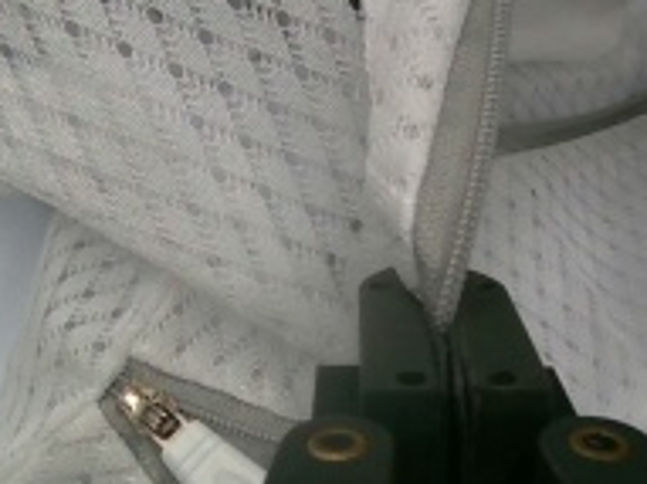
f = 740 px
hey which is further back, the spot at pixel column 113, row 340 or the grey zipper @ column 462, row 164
the spot at pixel column 113, row 340
